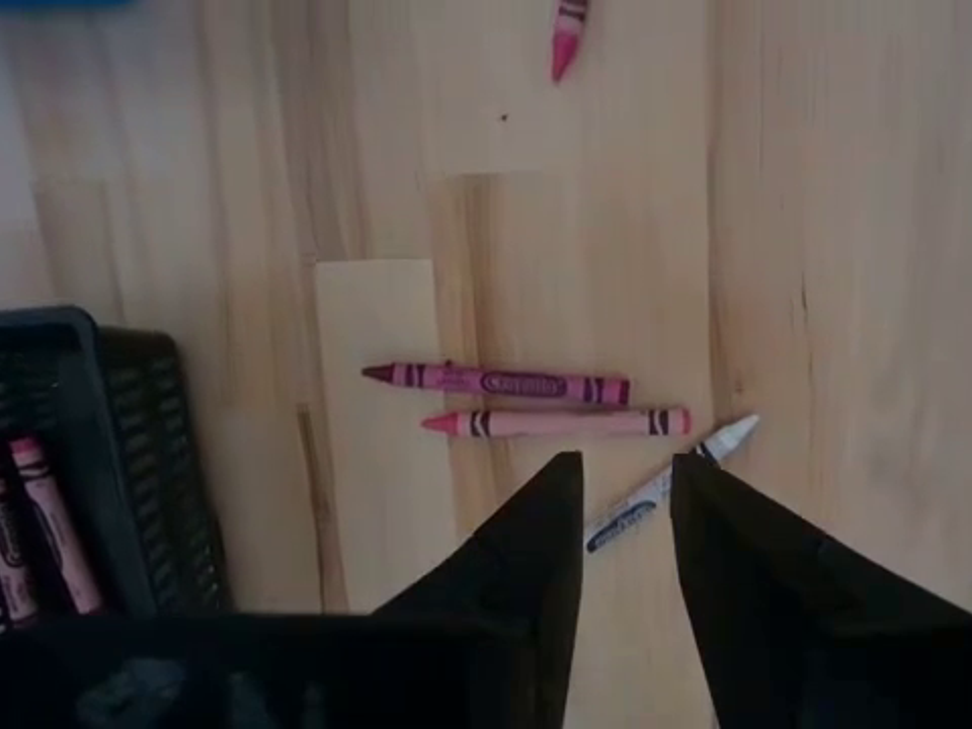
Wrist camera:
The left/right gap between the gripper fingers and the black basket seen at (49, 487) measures 20.5 cm left.
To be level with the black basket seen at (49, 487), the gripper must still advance 11.2 cm.
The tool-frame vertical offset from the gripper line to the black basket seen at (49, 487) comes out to 6.6 cm down.
